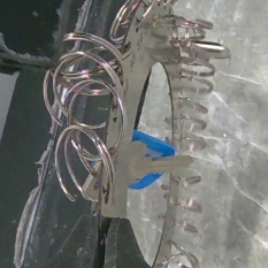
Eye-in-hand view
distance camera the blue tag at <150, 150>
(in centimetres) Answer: 17 centimetres
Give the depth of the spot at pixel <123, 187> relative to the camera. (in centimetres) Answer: 14 centimetres
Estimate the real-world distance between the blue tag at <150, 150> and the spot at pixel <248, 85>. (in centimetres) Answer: 17 centimetres
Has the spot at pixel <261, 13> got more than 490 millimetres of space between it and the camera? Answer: No
